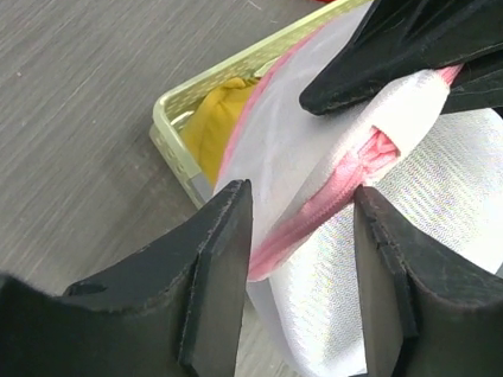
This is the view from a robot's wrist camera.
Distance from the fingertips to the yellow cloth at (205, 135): 31.8 centimeters.
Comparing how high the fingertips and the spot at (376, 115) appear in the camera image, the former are lower.
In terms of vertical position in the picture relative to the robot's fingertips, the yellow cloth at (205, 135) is further up.
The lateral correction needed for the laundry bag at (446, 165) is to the right.
